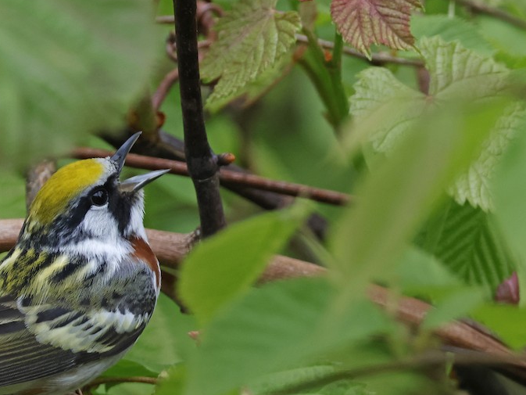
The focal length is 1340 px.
Jaw opening for the dark branch at 227,177? [millimetres] Roughly is fine.
=> Around 5 mm.
At what distance from the camera does the chestnut-sided warbler at 43,296 appear? [millimetres] Roughly is fine.
=> Around 396 mm.
Can you tell how far the dark branch at 227,177 is from the camera? [millimetres] Roughly is fine.
=> Around 346 mm.
